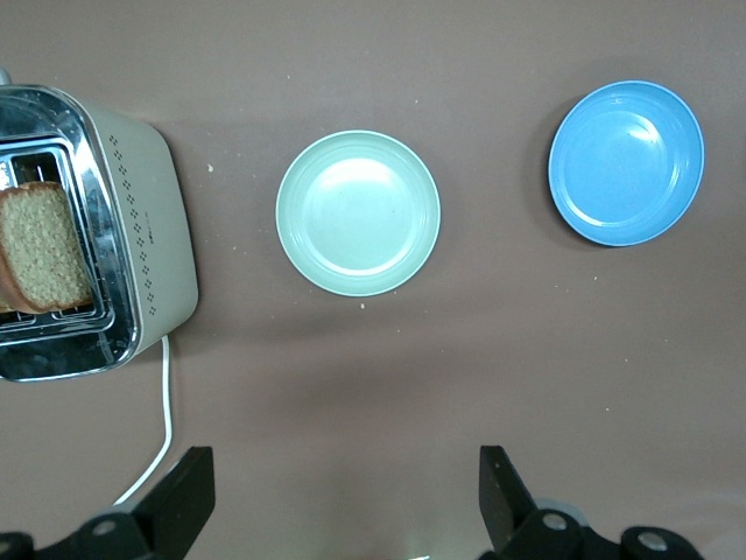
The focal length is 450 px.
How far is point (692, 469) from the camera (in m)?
0.663
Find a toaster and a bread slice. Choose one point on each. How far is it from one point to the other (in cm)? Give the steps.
Toaster: at (110, 160), depth ≈ 39.0 cm
Bread slice: at (44, 279), depth ≈ 36.5 cm
Gap in the image plane ≈ 11.1 cm
Depth gap = 39.0 - 36.5 = 2.5 cm
Straight-line distance = √(gap in the image plane² + depth gap²) = √(11.1² + 2.5²) = 11.4 cm
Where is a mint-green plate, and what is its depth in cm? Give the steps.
Pixel: (358, 204)
Opposite edges: (276, 213), (440, 213)
Size in pixels = 440 - 276 = 164 px
Physical size ≈ 20.0 cm
Depth = focal length · physical size / size in pixels = 450 · 20.0 / 164 = 54.9 cm
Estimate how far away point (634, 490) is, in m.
0.665
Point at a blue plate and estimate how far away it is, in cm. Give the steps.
Pixel: (627, 148)
Opposite edges: (626, 82), (626, 244)
Size in pixels = 244 - 82 = 162 px
Physical size ≈ 19.8 cm
Depth = focal length · physical size / size in pixels = 450 · 19.8 / 162 = 55.0 cm
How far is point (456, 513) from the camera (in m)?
0.656
